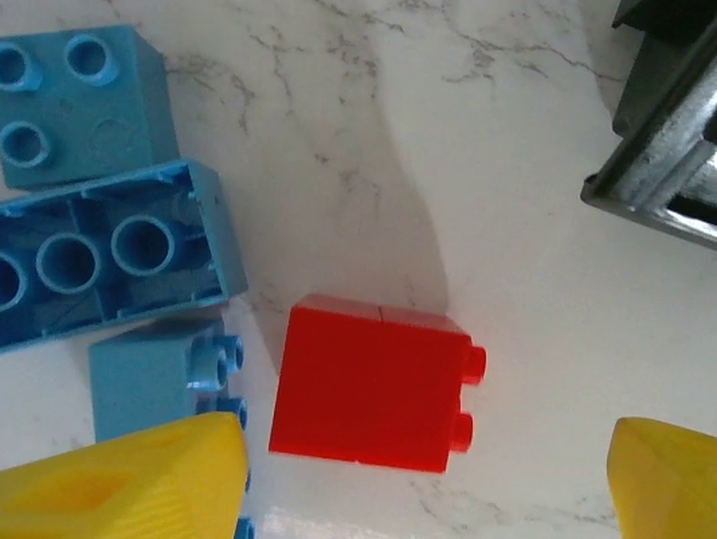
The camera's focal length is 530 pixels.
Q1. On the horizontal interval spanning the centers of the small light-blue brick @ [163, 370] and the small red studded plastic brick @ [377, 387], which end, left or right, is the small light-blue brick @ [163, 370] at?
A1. left

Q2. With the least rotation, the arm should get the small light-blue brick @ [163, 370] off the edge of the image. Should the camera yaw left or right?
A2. right

